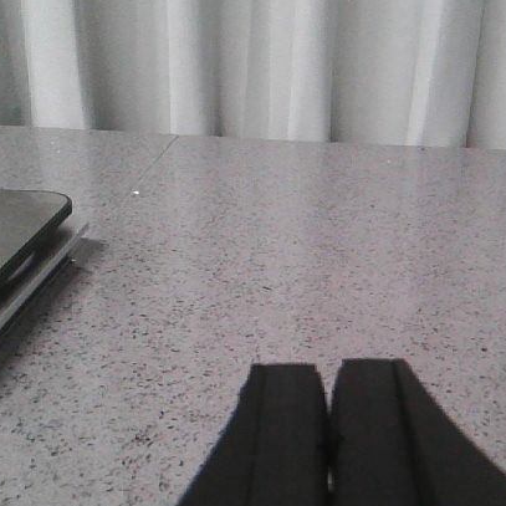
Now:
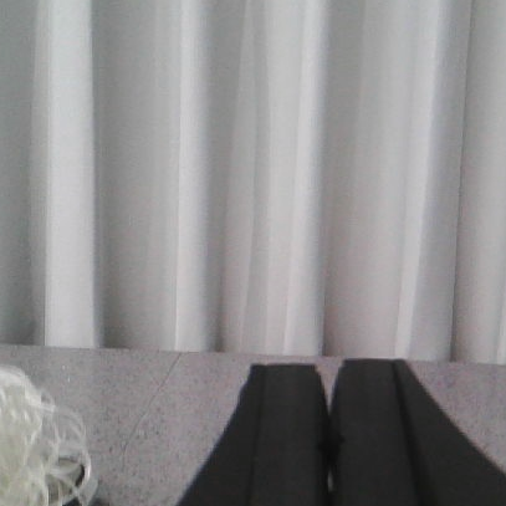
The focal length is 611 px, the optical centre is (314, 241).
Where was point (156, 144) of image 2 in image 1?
out of view
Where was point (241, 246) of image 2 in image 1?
[239, 18]
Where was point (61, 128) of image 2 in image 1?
out of view
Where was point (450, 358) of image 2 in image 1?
[466, 142]
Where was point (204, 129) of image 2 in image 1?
out of view
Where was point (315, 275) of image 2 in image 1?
[322, 49]
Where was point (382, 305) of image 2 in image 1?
[395, 87]
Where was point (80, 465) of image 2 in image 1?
[66, 197]
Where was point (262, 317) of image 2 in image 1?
[265, 101]
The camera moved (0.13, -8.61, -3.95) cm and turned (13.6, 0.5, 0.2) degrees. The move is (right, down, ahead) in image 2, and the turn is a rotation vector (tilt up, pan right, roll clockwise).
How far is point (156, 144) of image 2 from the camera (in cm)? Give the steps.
In image 1: out of view, so can't triangulate
Estimated depth ≈ 74.3 cm
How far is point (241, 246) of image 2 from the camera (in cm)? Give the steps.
In image 1: (239, 18)
Lens distortion: small
Without the rotation = (239, 18) rotated by (-13.6, -0.5, -0.2) degrees = (237, 172)
Shift in y = 172 − 246 = -74 px
Pixels from centre = 172 − 241 = -69 px
Depth = (focal length × move down − pixels from centre × move ahead) / shift = (611 × (-8.61) − (-69) × (-3.95)) / (-74) = (-5260.71 − 272.55) / (-74) = -5533.26 / (-74) = 74.8 cm
